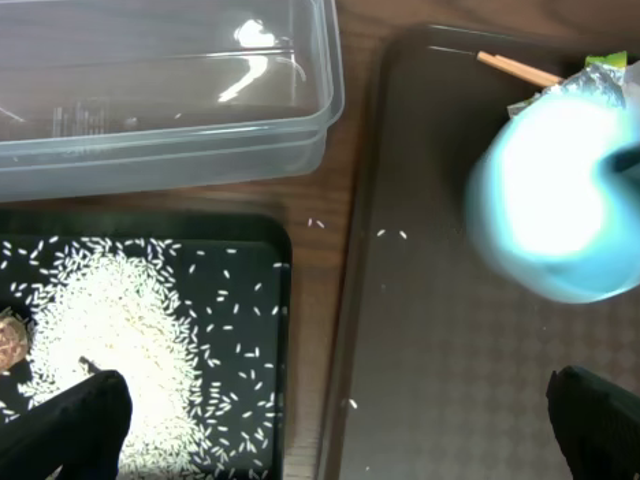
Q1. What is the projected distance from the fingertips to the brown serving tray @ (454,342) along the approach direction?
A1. 182 millimetres.

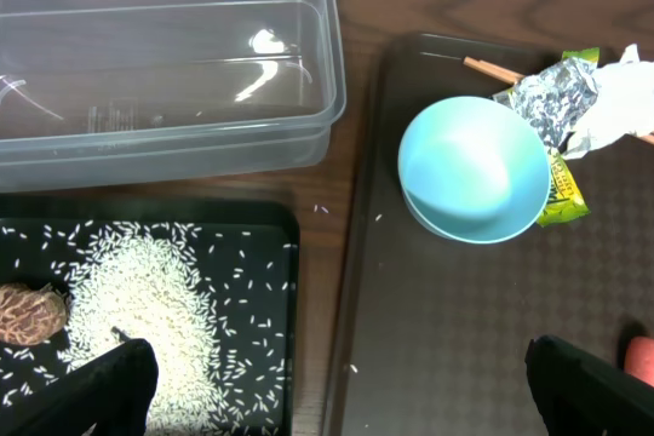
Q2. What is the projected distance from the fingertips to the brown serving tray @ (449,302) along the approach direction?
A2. 189 millimetres.

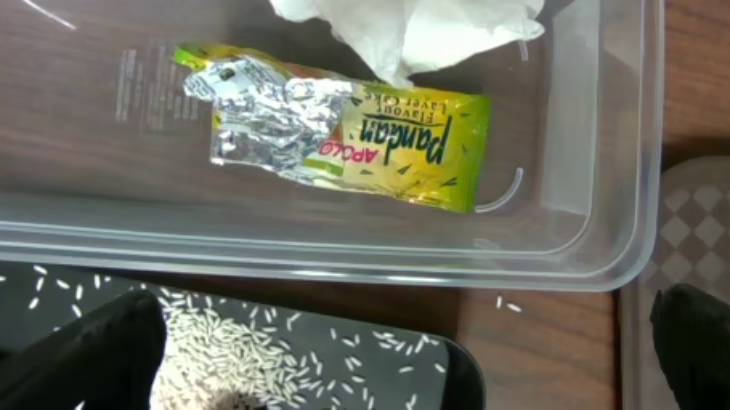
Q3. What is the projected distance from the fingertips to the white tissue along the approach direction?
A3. 137 millimetres.

